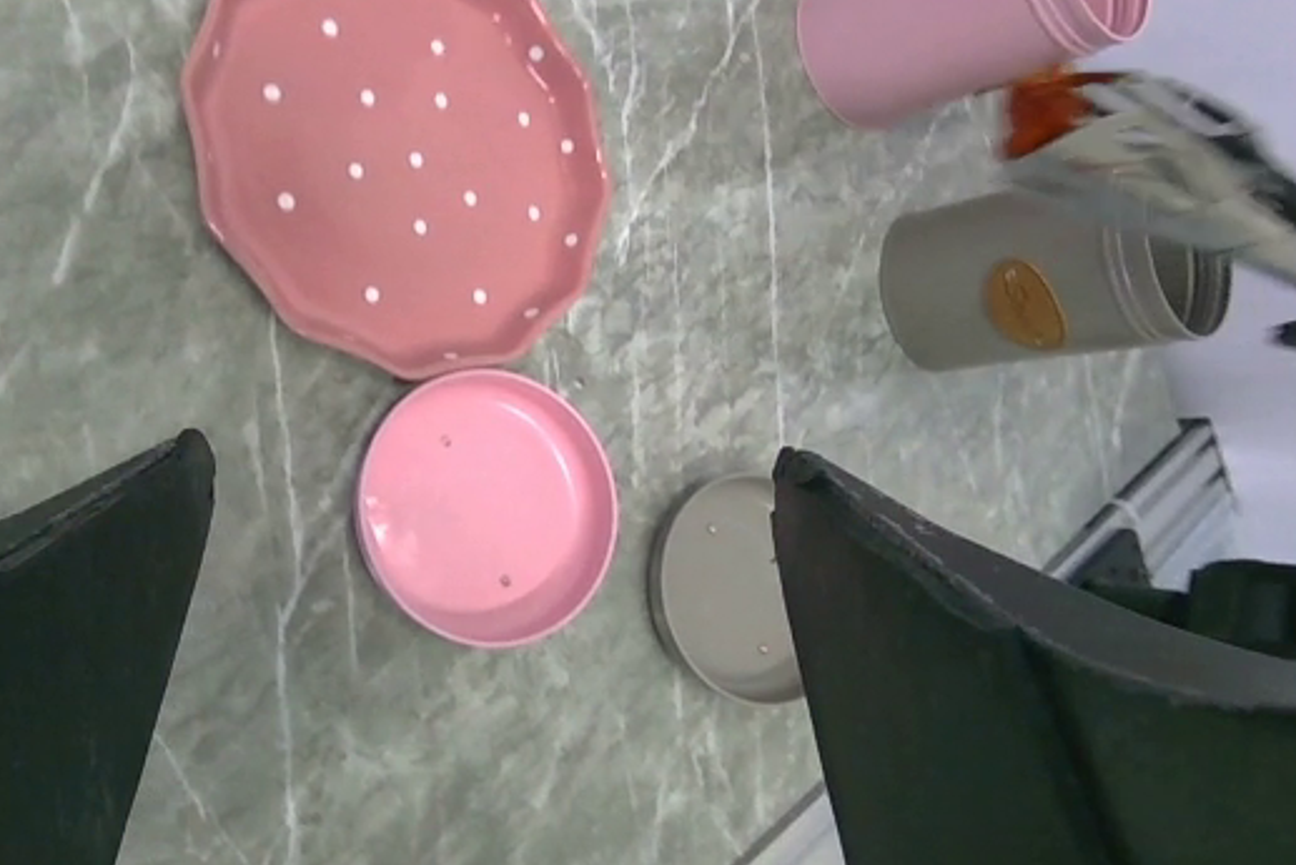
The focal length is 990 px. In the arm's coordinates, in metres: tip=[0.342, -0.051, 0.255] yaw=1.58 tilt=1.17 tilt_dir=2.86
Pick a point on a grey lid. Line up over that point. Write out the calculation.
Grey lid: pixel (718, 608)
Where the gripper would land: (136, 508)
Error right in the image ≈ 0.280 m
Error up in the image ≈ -0.041 m
Image right, in the arm's axes = (cos(yaw), sin(yaw)) = (cos(1.58), sin(1.58)) = (-0.009, 1.000)
Image up, in the arm's axes = (-sin(yaw), cos(yaw)) = (-1.000, -0.009)
Move = error right * image right + error up * image up = 0.280 * (-0.009, 1.000) + (-0.041) * (-1.000, -0.009) = (0.038, 0.280) m
New position = tip + move = (0.342, -0.051) + (0.038, 0.280) = (0.380, 0.229) m
Length of the move = sqrt(0.038^2 + 0.280^2) = 0.283 m
Lined up before moving (within 0.02 m)? 0.283 >= 0.02, so no
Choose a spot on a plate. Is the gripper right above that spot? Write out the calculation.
Plate: pixel (407, 179)
Where the gripper would land: (136, 508)
Error right in the image ≈ 0.095 m
Error up in the image ≈ 0.141 m
Image right, in the arm's axes = (cos(yaw), sin(yaw)) = (cos(1.58), sin(1.58)) = (-0.009, 1.000)
Image up, in the arm's axes = (-sin(yaw), cos(yaw)) = (-1.000, -0.009)
Move = error right * image right + error up * image up = 0.095 * (-0.009, 1.000) + 0.141 * (-1.000, -0.009) = (-0.142, 0.094) m
New position = tip + move = (0.342, -0.051) + (-0.142, 0.094) = (0.200, 0.043) m
Length of the move = sqrt((-0.142)^2 + 0.094^2) = 0.170 m
Lined up (within 0.02 m)? 0.170 >= 0.02, so no
